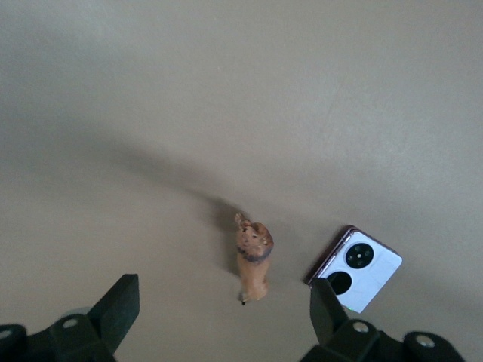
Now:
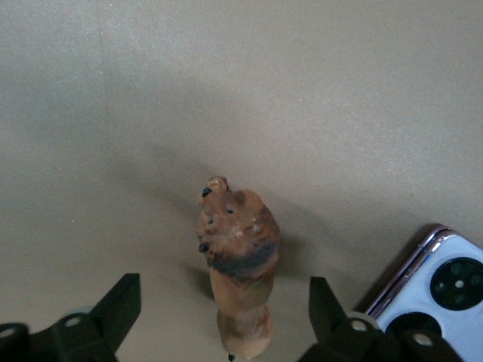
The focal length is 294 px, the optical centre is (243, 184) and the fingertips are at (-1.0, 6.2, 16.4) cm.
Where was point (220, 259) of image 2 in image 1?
[252, 257]
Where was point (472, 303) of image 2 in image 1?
[365, 264]
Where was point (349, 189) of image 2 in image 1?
[304, 211]
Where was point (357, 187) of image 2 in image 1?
[308, 210]
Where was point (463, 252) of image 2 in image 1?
[361, 240]
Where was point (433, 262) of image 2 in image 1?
[347, 246]
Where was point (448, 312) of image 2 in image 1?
[354, 270]
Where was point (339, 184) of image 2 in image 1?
[299, 210]
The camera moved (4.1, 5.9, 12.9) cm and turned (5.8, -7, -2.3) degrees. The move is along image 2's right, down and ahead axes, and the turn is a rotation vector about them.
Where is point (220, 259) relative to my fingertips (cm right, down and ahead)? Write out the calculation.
Same point in image 1: (252, 257)
Lens distortion: small
With the camera's turn undone = (252, 257) rotated by (-5.8, 7, 2.3) degrees = (285, 292)
Parallax in x = 285 − 220 = 65 px
Pixels from centre = 285 − 243 = 42 px
Depth = (focal length × move right − pixels from centre × move ahead) / parallax = (294 × 4.1 − 42 × 12.9) / 65 = (1205.4 − 541.8) / 65 = 663.6 / 65 = 10.2 cm
Right of the camera = (x − centre x) × depth / focal length = (220 − 243) × 10.2 / 294 = -0.8 cm
Down from the camera = (y − centre y) × depth / focal length = (259 − 184) × 10.2 / 294 = 2.6 cm
From the fingertips = (right, down, depth) − fingertips = (-0.8, 2.6, 10.2) − (-1.0, 6.2, 16.4) = (0.2, -3.6, -6.2) cm
Between the fingers? no
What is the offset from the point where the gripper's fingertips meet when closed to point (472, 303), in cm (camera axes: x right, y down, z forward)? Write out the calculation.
Same point in image 1: (365, 264)
Lens distortion: small
With the camera's turn undone = (365, 264) rotated by (-5.8, 7, 2.3) degrees = (411, 309)
Parallax in x = 411 − 472 = -61 px
Pixels from centre = 411 − 243 = 168 px
Depth = (focal length × move right − pixels from centre × move ahead) / parallax = (294 × 4.1 − 168 × 12.9) / (-61) = (1205.4 − 2167.2) / (-61) = -961.8 / (-61) = 15.8 cm
Right of the camera ≈ 12.4 cm
Down from the camera ≈ 6.5 cm
From the fingertips = (right, down, depth) − fingertips = (12.4, 6.5, 15.8) − (-1.0, 6.2, 16.4) = (13.4, 0.3, -0.6) cm
Between the fingers? no
